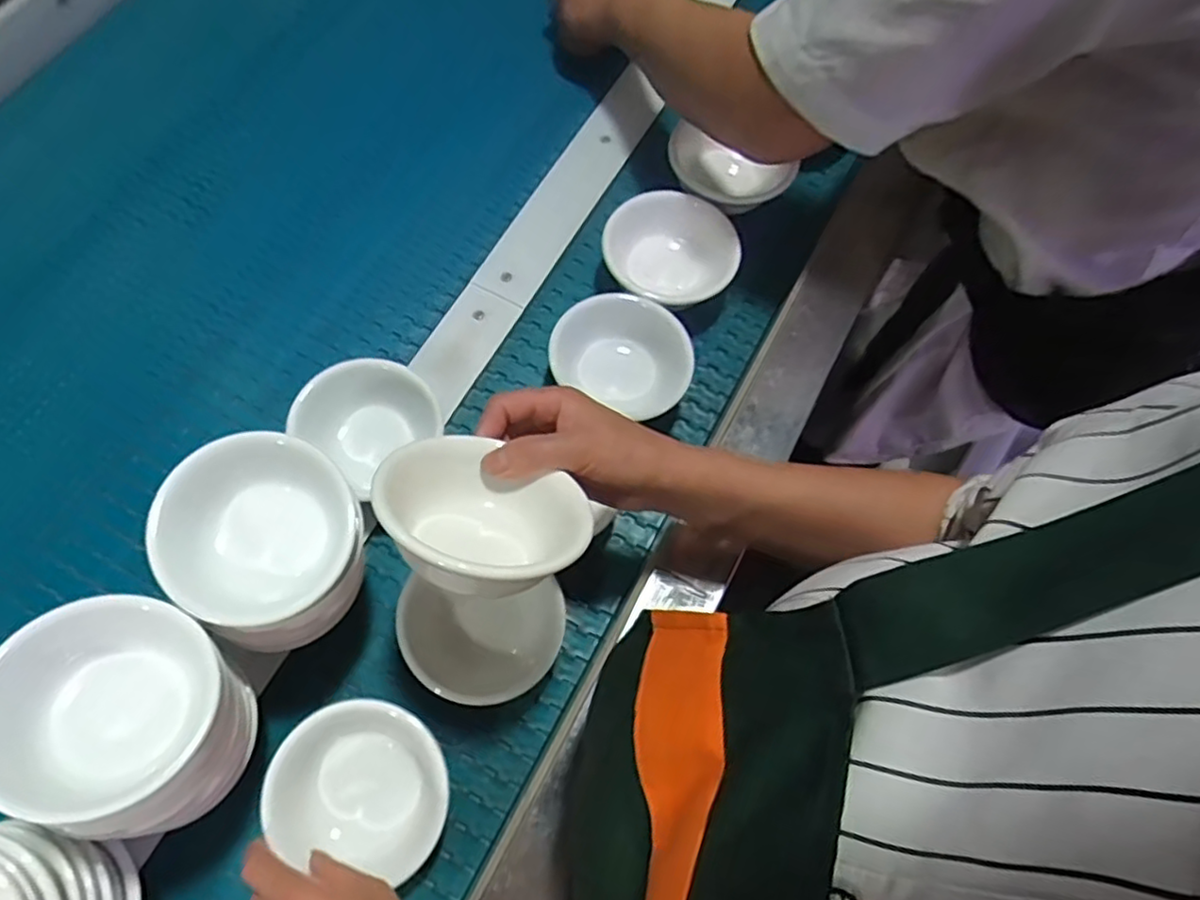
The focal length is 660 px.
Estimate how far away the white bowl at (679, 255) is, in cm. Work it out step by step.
Opposite edges: (601, 248), (741, 248)
True span ~ 12.2 cm
Span in the image = 741 - 601 = 140 px
Distance = focal length * true span / span in the image = 660 * 12.2 / 140 = 57.5 cm
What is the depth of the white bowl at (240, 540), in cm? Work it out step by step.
Opposite edges: (144, 536), (363, 536)
True span ~ 12.9 cm
Span in the image = 363 - 144 = 219 px
Distance = focal length * true span / span in the image = 660 * 12.9 / 219 = 38.9 cm
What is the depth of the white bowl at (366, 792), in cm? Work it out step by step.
Opposite edges: (260, 792), (449, 792)
True span ~ 12.4 cm
Span in the image = 449 - 260 = 189 px
Distance = focal length * true span / span in the image = 660 * 12.4 / 189 = 43.3 cm
